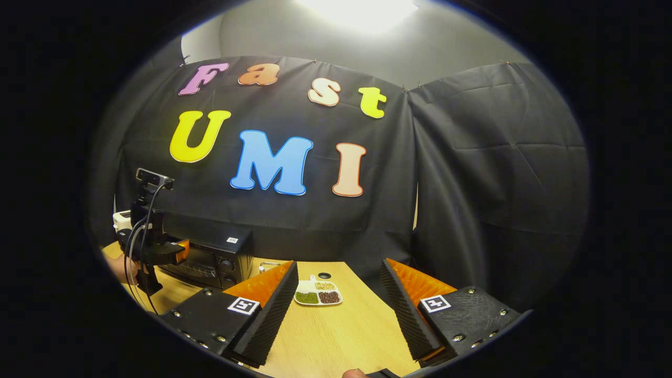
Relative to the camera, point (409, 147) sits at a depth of 870 mm.
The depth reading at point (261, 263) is 502 mm.
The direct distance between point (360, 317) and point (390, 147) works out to 890 mm.
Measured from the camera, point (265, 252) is 672 mm away.
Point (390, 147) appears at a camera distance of 871 mm.
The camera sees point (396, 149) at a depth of 868 mm.
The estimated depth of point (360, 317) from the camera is 351 mm.
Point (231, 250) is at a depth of 348 mm.
